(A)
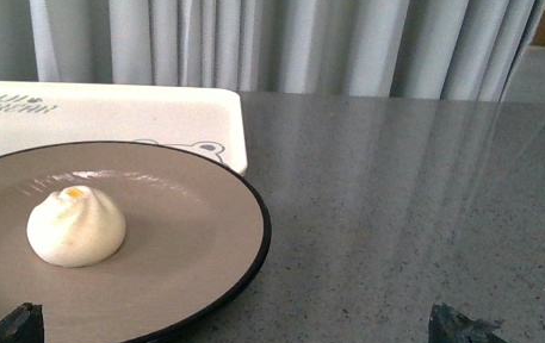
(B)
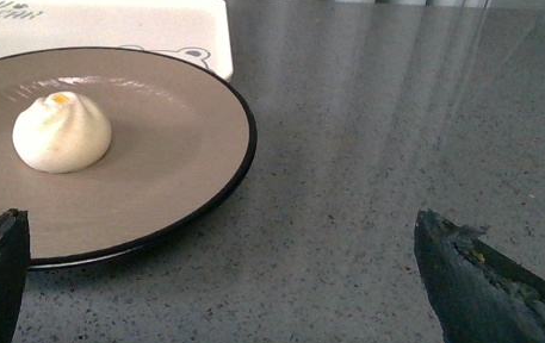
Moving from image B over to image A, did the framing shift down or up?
Up.
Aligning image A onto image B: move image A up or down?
Up.
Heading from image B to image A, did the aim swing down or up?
Up.
